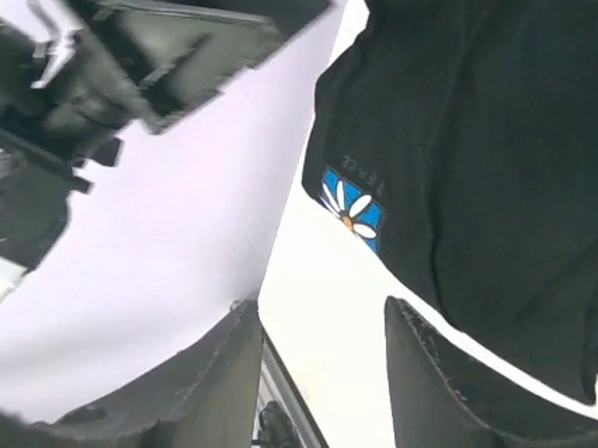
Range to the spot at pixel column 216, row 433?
8.6 centimeters.
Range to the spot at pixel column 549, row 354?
26.8 centimeters.
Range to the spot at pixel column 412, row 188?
34.2 centimeters.
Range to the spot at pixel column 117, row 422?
6.9 centimeters.
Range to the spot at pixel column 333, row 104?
42.0 centimeters.
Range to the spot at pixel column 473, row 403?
7.6 centimeters.
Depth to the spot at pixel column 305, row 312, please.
68.0 centimeters.
